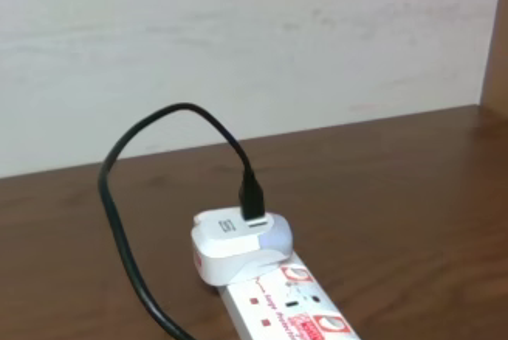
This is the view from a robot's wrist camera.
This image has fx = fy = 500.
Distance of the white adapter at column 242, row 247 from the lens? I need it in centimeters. 34.1 cm
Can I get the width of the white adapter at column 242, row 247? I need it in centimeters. 6.8 cm
